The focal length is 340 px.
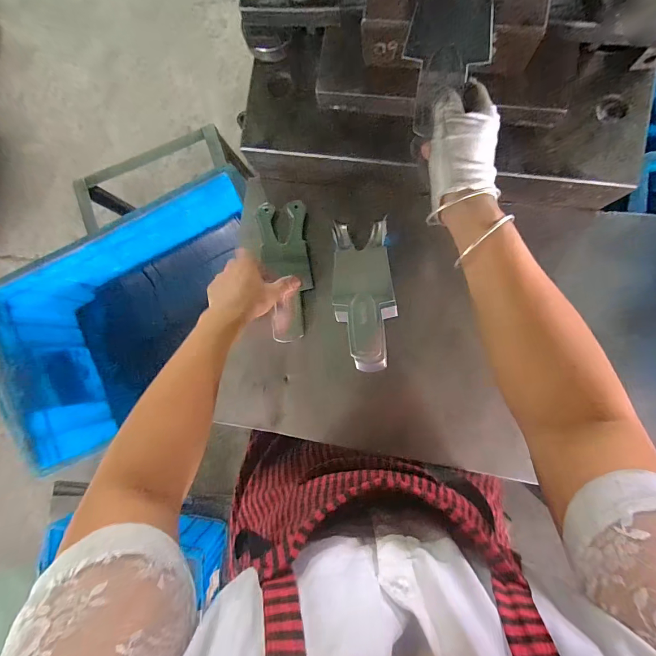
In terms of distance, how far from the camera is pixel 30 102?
4.283ft

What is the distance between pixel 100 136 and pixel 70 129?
0.11 metres

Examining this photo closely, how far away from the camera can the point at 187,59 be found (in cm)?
135.5

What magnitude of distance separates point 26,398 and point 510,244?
0.70 m

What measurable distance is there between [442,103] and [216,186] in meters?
0.39

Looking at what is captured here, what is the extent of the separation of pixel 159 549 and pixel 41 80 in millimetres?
1777

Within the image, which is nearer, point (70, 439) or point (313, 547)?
point (313, 547)

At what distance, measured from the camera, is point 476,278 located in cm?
29.6

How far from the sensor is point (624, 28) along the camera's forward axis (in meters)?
0.32

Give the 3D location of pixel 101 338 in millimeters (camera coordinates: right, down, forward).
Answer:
(-442, 21, 679)

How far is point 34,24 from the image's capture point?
124.8cm

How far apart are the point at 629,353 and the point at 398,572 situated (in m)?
0.40

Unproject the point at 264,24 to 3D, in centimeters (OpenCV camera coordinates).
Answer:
(-6.9, -33.3, 37.6)

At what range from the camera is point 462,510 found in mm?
376

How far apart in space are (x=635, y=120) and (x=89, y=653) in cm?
61.4

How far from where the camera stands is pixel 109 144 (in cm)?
132.1

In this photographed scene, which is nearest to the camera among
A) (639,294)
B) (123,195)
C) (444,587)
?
(444,587)

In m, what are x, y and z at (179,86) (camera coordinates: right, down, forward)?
(-0.554, -0.907, 1.294)

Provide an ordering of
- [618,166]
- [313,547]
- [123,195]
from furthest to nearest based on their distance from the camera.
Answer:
[123,195] → [618,166] → [313,547]

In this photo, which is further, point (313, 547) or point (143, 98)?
point (143, 98)

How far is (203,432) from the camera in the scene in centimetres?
33.3

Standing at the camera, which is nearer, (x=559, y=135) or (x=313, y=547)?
(x=313, y=547)

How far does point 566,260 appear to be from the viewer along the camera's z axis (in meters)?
0.44
